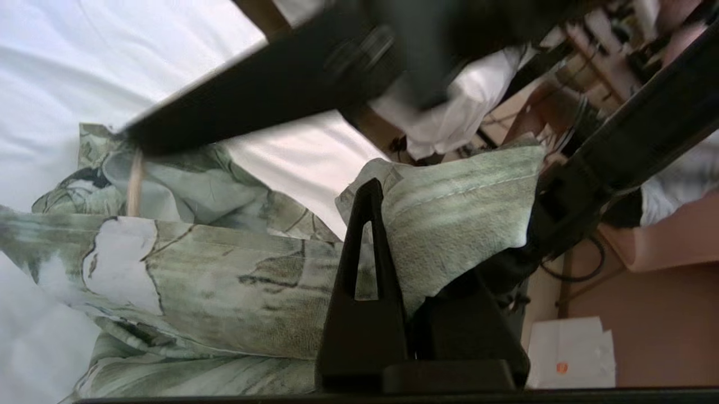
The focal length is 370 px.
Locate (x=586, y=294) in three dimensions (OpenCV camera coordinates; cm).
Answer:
(98.1, 39.4, 155.4)

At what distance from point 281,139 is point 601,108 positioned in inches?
56.05

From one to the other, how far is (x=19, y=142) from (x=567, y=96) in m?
1.612

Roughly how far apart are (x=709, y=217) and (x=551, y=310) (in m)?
0.687

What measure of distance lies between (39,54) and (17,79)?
38 millimetres

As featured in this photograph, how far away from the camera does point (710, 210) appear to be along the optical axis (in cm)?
118.8

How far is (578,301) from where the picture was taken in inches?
61.69

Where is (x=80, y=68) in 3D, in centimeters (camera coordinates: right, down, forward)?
(-30.3, -14.7, 39.3)

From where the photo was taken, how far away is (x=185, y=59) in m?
0.471

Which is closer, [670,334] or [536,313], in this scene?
[670,334]

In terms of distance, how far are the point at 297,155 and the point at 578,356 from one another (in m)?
1.389

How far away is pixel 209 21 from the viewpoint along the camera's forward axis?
519 mm

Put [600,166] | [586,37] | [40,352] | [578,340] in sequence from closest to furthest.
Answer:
[40,352] < [600,166] < [586,37] < [578,340]

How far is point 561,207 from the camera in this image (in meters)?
0.427

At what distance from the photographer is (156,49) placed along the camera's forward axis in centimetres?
45.3

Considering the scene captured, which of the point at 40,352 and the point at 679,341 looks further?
the point at 679,341

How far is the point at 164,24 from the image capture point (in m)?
0.473

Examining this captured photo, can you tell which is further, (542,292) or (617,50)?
(542,292)

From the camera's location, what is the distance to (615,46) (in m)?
1.156

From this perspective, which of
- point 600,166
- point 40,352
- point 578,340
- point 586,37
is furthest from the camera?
point 578,340

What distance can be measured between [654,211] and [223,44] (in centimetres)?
142.8

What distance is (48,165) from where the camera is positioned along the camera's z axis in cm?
34.3

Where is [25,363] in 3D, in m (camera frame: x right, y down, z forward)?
(-0.260, 0.126, 0.282)
